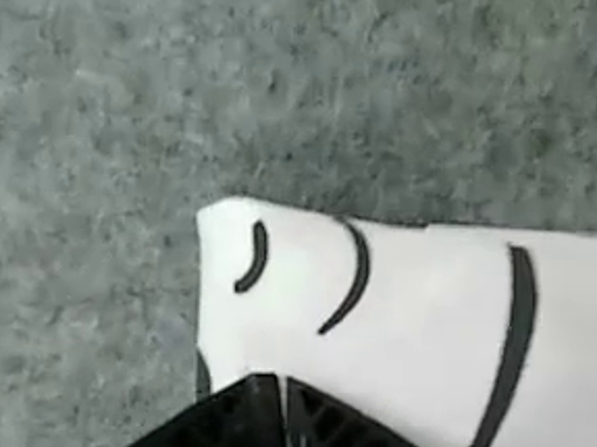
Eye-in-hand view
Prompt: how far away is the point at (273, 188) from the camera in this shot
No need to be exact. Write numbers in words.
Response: Six inches.

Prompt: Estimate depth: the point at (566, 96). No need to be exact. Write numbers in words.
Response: Six inches.

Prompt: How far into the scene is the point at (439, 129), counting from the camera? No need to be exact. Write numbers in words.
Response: Six inches.

